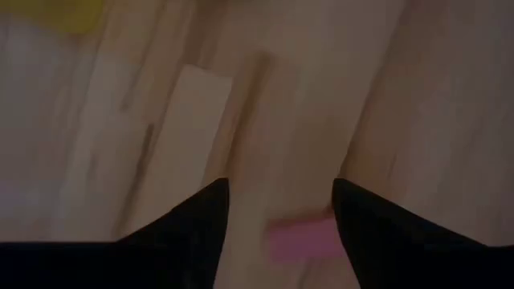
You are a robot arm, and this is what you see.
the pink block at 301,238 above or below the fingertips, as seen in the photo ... below
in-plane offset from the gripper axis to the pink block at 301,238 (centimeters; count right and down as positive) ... (2, 8)
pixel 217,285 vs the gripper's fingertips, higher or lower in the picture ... lower
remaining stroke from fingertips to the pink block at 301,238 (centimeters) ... 6
